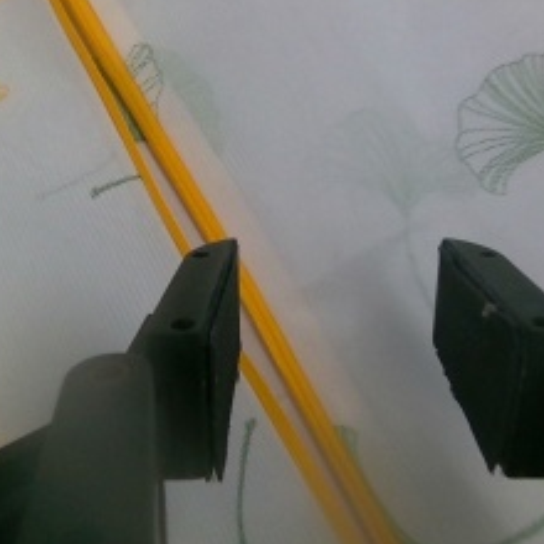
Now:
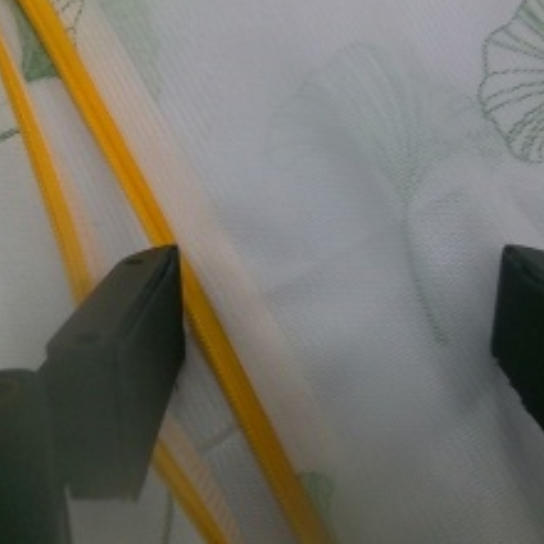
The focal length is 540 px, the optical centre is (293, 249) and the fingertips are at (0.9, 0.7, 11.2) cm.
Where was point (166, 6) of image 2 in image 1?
[223, 85]
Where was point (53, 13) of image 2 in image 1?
[140, 94]
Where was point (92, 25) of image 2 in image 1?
[169, 101]
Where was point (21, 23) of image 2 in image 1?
[118, 103]
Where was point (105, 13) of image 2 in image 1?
[178, 92]
